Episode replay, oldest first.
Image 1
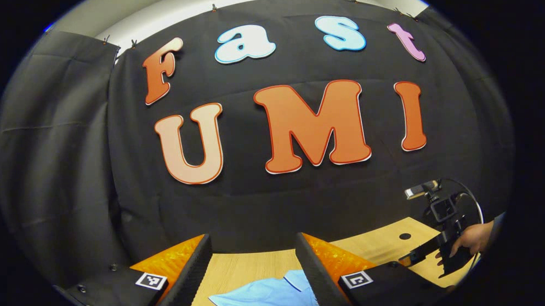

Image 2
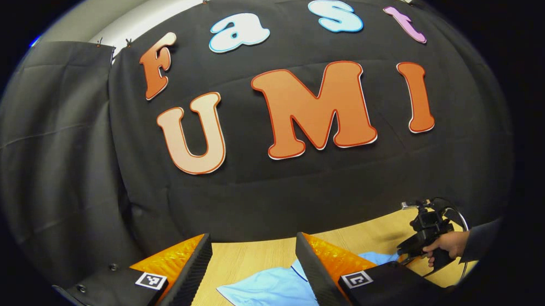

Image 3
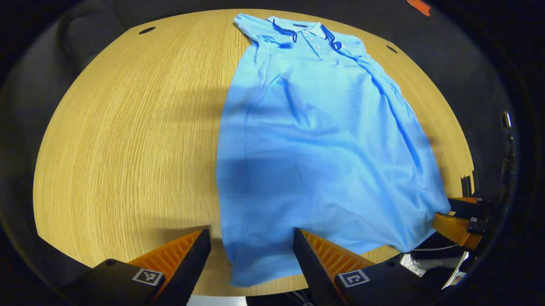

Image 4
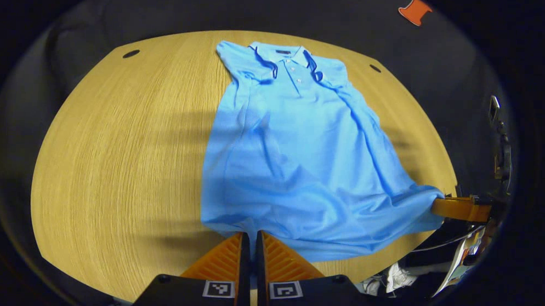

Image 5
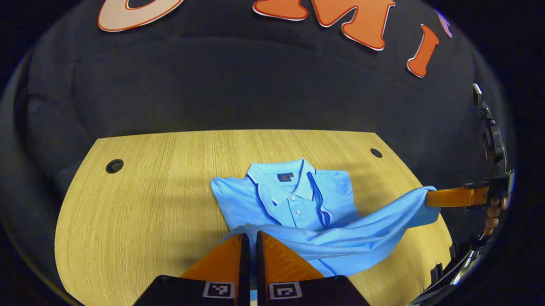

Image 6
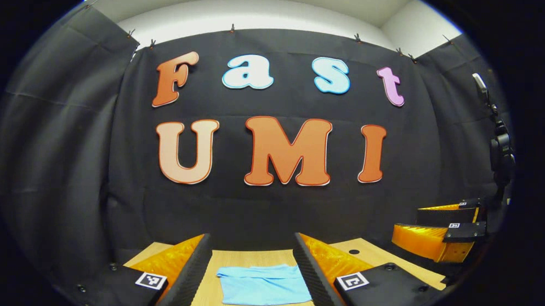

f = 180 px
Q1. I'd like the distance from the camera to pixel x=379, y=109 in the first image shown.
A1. Maybe 540 mm.

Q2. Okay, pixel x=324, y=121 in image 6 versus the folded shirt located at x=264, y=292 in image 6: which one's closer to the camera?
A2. The folded shirt located at x=264, y=292 in image 6, it seems.

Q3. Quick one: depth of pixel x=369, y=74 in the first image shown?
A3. Looks like 530 mm.

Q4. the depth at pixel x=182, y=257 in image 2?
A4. That's 88 mm.

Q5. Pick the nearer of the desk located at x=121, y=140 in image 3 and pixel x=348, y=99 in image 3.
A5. The desk located at x=121, y=140 in image 3 sits closer.

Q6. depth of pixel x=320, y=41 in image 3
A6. Approximately 307 mm.

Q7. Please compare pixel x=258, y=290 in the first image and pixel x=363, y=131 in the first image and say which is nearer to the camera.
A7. Pixel x=258, y=290 in the first image, by the look of it.

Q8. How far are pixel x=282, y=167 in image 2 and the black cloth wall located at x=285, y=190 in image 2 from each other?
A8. Roughly 94 mm.

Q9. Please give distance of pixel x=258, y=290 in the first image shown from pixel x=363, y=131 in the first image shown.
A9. I get 684 mm.

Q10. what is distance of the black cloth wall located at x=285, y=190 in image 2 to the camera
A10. About 599 mm from the camera.

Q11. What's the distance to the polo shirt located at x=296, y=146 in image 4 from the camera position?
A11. It's about 245 mm away.

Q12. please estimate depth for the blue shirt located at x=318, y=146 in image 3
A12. Around 189 mm.

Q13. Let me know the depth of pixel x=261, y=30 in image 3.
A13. Estimated at 292 mm.

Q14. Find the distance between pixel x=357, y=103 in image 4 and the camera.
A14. Approximately 330 mm.

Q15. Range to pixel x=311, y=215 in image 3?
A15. It's roughly 159 mm from the lens.

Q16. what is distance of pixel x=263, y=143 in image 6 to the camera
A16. Pixel x=263, y=143 in image 6 sits about 729 mm away.

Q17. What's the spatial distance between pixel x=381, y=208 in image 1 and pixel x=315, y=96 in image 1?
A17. 557 mm or so.

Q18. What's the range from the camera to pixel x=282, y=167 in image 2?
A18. Maybe 583 mm.

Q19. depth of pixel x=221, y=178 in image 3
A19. Roughly 162 mm.

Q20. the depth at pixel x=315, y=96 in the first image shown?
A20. Around 555 mm.

